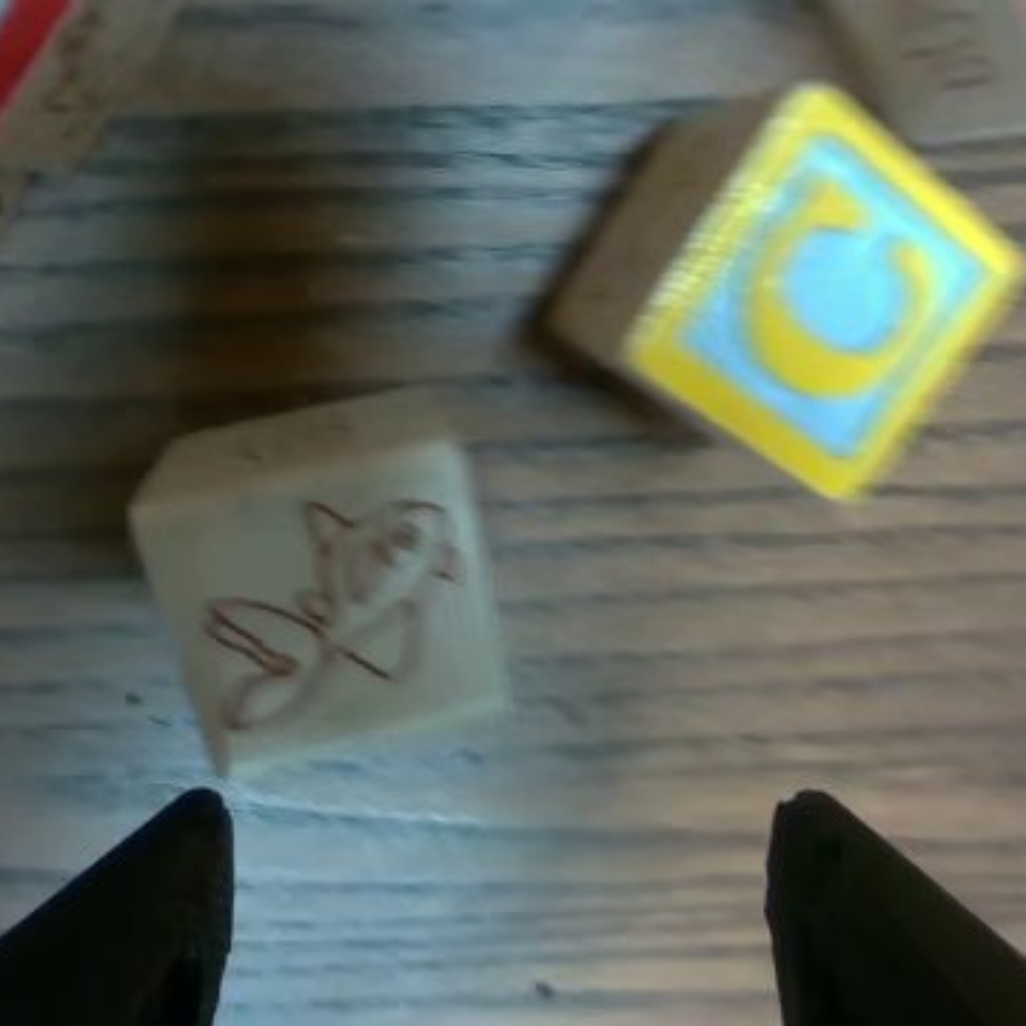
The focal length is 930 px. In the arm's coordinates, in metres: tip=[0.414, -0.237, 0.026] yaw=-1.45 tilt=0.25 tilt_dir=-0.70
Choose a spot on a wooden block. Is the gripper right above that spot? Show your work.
Wooden block: pixel (303, 514)
Going straight down, the gripper lands at: (442, 698)
Error right in the image: about -0.016 m
Error up in the image: about 0.035 m
Image right, in the arm's axes = (cos(yaw), sin(yaw)) = (cos(-1.45), sin(-1.45)) = (0.121, -0.993)
Image up, in the arm's axes = (-sin(yaw), cos(yaw)) = (0.993, 0.121)
Move = error right * image right + error up * image up = -0.016 * (0.121, -0.993) + 0.035 * (0.993, 0.121) = (0.033, 0.020) m
Goal = tip + move = (0.414, -0.237) + (0.033, 0.020) = (0.447, -0.217) m
Length of the move = sqrt(0.033^2 + 0.020^2) = 0.039 m
Lined up (within 0.02 m)? 0.039 >= 0.02, so no
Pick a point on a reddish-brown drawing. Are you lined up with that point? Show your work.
Reddish-brown drawing: pixel (386, 554)
Going straight down, the gripper lands at: (442, 698)
Error right in the image: about -0.008 m
Error up in the image: about 0.031 m
Image right, in the arm's axes = (cos(yaw), sin(yaw)) = (cos(-1.45), sin(-1.45)) = (0.121, -0.993)
Image up, in the arm's axes = (-sin(yaw), cos(yaw)) = (0.993, 0.121)
Move = error right * image right + error up * image up = -0.008 * (0.121, -0.993) + 0.031 * (0.993, 0.121) = (0.030, 0.012) m
Goal = tip + move = (0.414, -0.237) + (0.030, 0.012) = (0.444, -0.225) m
Length of the move = sqrt(0.030^2 + 0.012^2) = 0.032 m
Lined up (within 0.02 m)? 0.032 >= 0.02, so no
